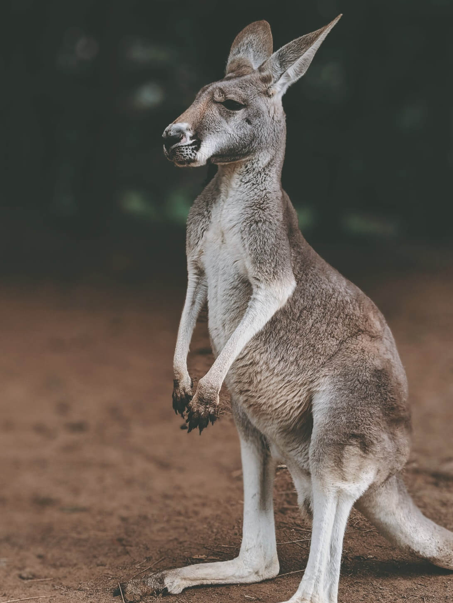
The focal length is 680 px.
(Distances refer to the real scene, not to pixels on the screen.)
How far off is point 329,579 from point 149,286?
6736 millimetres

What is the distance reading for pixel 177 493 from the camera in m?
4.79

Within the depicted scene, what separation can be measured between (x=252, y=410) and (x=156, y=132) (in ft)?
29.0

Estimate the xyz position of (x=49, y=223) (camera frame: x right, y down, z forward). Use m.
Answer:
(-2.66, -1.18, 10.32)

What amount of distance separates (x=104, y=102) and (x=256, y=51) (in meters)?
6.84

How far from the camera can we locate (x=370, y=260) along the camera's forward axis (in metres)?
10.8

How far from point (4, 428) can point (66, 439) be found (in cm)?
66

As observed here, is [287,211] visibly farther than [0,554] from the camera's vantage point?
No

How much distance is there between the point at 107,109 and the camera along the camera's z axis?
9629 millimetres

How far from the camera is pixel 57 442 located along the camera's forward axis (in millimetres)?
6103

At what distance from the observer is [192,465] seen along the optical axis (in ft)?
17.6

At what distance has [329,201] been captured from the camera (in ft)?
37.3

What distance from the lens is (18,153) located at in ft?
37.6

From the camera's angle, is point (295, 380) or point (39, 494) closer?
point (295, 380)

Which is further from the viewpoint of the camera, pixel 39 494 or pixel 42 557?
pixel 39 494

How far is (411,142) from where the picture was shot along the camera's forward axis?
39.3 feet

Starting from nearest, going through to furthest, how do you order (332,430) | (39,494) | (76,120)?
(332,430), (39,494), (76,120)

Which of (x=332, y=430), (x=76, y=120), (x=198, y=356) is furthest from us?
(x=76, y=120)

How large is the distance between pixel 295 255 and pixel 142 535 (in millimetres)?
2076

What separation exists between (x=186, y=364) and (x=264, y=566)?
1012 mm

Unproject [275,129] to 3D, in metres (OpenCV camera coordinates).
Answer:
(0.22, -0.78, 3.09)

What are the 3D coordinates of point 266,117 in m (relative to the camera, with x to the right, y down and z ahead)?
(0.18, -0.82, 3.04)

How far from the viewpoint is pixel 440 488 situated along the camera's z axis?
4.43 m
